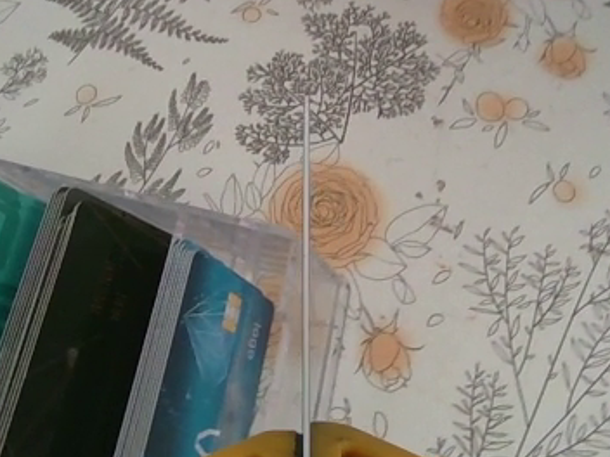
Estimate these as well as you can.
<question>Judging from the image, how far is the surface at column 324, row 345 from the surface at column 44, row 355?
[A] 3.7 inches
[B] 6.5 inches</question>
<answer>[A]</answer>
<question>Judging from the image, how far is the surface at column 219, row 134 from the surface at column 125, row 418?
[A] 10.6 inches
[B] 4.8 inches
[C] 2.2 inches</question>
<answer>[B]</answer>
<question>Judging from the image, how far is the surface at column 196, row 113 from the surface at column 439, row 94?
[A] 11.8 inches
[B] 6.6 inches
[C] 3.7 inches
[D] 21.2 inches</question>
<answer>[C]</answer>
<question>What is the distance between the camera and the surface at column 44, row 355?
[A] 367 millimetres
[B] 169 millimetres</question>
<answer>[B]</answer>
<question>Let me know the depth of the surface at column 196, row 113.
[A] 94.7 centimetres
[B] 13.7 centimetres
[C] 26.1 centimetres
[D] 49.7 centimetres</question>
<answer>[C]</answer>
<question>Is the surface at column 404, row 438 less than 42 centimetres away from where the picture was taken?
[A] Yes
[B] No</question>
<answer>[A]</answer>
